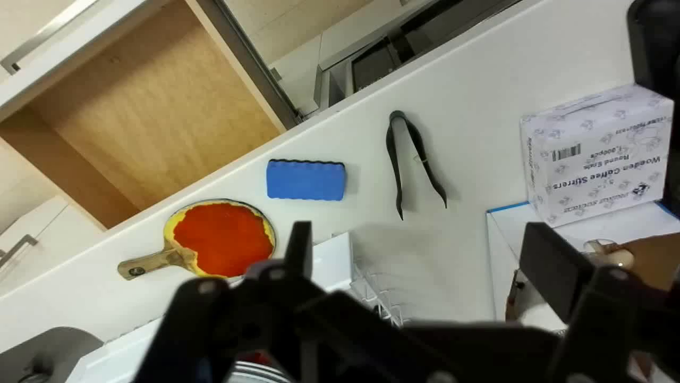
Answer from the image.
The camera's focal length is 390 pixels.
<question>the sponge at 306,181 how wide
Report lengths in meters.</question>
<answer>About 0.055 meters.</answer>
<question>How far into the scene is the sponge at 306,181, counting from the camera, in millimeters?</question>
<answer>Looks like 525 millimeters.</answer>
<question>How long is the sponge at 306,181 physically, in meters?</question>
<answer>Around 0.108 meters long.</answer>
